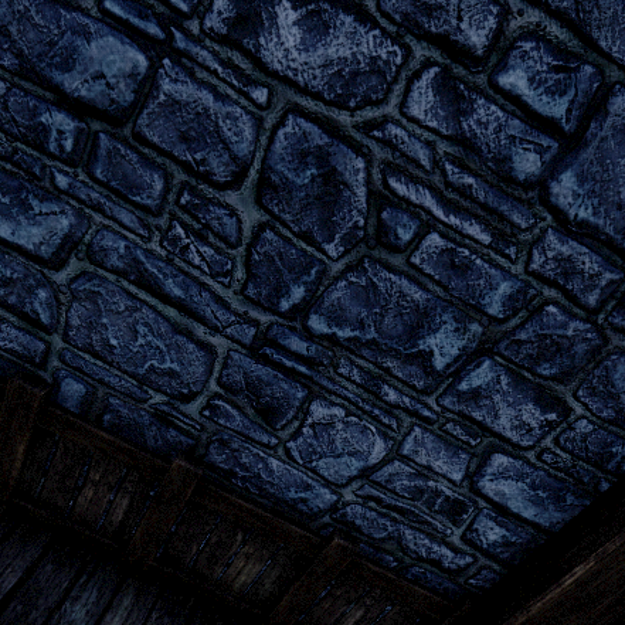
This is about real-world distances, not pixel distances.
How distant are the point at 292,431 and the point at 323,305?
2.48ft

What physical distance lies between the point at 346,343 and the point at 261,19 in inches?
52.8

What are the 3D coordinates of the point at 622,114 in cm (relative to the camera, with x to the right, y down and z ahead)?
(114, -72, 161)

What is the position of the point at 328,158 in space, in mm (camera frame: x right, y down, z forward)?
(69, -617, 1849)

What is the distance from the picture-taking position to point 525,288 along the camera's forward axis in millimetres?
1909

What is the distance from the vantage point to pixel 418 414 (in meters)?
2.25

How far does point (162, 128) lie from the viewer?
6.30 ft

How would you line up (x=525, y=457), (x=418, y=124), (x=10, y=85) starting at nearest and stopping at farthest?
(x=418, y=124) < (x=10, y=85) < (x=525, y=457)

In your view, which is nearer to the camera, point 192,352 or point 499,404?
point 499,404

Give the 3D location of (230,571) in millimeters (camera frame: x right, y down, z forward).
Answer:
(-526, 1690, 2930)

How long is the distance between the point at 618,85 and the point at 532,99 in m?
0.30

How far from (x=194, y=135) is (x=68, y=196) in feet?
2.17

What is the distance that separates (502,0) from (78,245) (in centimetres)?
199

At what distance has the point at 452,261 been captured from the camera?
192 centimetres

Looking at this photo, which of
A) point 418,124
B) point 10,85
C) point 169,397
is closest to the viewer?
point 418,124

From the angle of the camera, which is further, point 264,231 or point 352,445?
point 352,445

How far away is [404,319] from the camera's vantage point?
206 cm

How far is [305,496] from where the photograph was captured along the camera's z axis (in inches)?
102

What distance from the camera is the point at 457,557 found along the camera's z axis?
259cm

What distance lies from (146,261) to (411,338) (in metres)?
1.28

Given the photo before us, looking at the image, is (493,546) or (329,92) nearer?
(329,92)

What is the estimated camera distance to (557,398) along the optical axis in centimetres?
208

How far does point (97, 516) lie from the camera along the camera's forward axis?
2.91 metres
